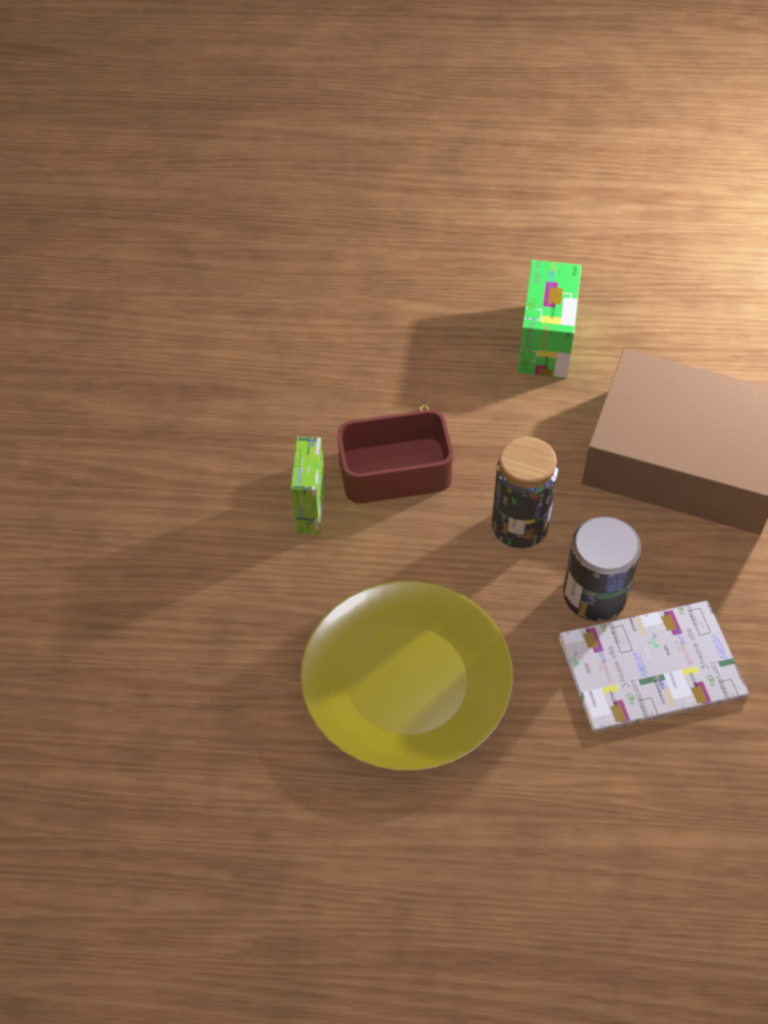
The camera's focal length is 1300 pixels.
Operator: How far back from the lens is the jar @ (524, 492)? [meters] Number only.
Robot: 1.43
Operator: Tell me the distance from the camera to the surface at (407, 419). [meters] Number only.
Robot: 1.58
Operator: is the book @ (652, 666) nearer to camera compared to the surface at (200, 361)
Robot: Yep
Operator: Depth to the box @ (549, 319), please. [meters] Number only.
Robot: 1.61
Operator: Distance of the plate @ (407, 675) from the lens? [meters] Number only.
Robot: 1.43
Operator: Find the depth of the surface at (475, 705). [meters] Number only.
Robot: 1.40
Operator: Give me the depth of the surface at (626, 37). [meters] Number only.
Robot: 2.07
